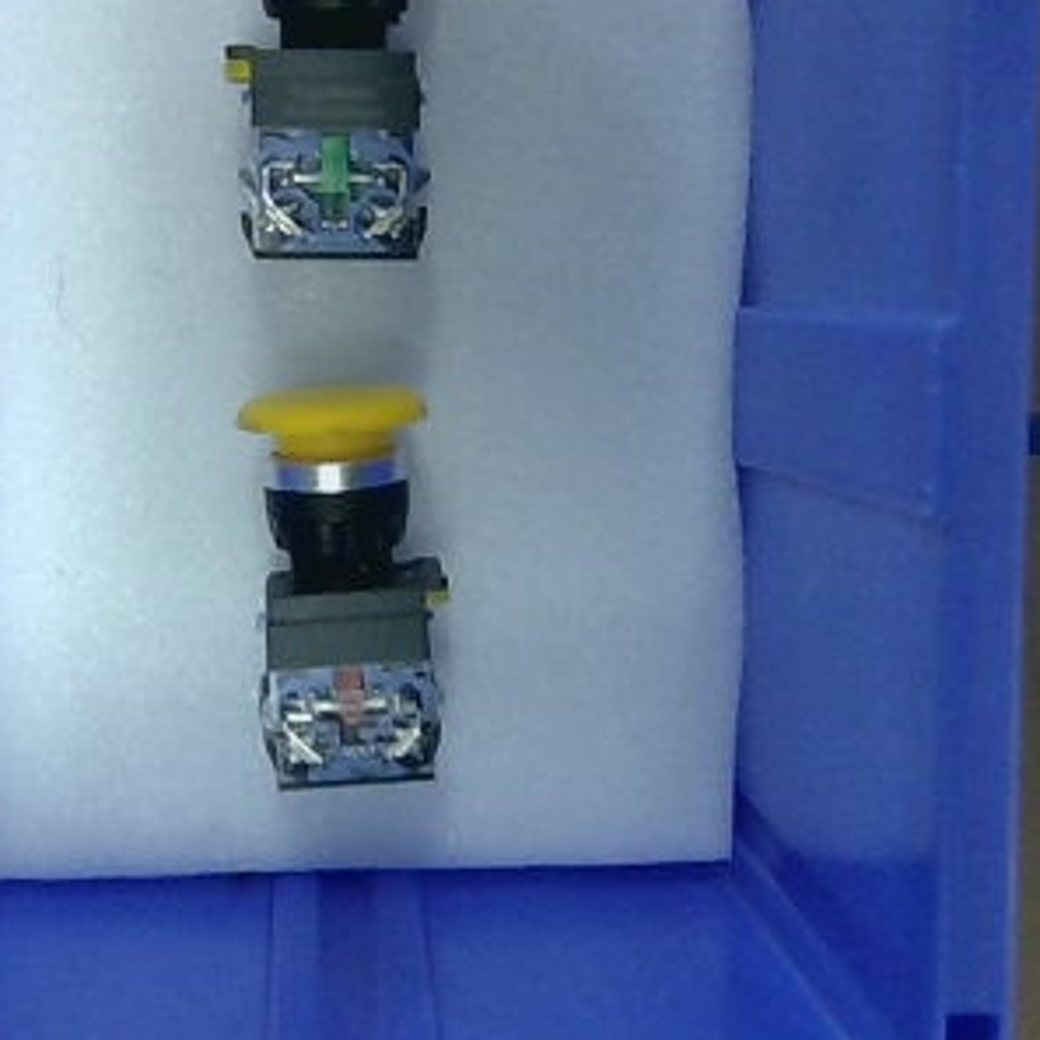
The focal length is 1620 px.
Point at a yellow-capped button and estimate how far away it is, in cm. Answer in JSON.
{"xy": [320, 425], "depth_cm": 32.0}
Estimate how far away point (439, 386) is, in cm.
34.7
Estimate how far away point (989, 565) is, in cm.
23.9
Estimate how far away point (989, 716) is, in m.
0.242
